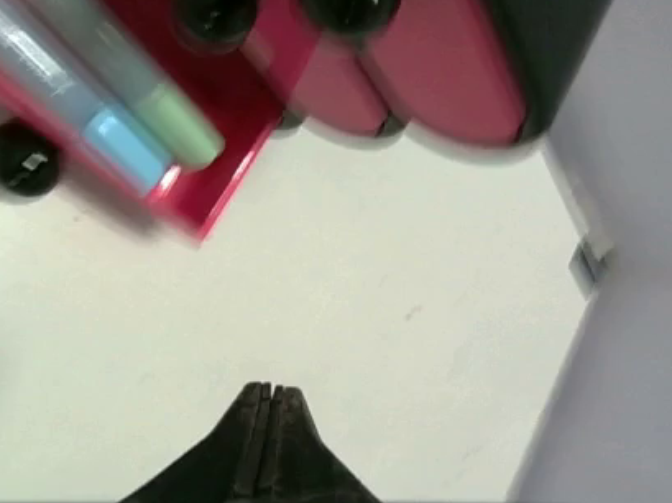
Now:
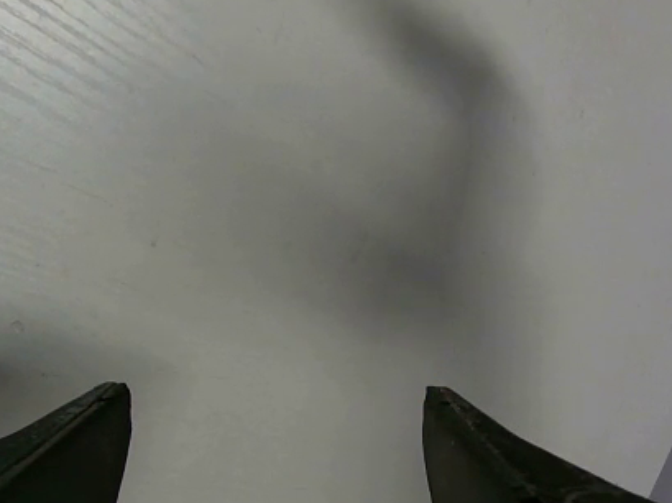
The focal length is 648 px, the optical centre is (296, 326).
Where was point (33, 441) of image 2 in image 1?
on the gripper
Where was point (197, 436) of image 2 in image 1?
out of view
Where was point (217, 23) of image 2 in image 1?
out of view
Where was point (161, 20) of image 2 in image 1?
out of view
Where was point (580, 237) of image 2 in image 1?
out of view
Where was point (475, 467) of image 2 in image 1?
on the gripper
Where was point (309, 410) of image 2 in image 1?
out of view
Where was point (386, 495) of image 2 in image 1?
out of view
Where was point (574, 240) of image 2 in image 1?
out of view
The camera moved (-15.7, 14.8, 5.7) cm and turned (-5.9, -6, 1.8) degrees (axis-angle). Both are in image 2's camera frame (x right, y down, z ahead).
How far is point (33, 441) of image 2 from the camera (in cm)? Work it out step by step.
Match in image 1: it moves with the camera, so can't triangulate
Depth ≈ 10.5 cm
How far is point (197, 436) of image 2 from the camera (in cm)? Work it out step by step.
Match in image 1: out of view, so can't triangulate
Depth ≈ 25.4 cm
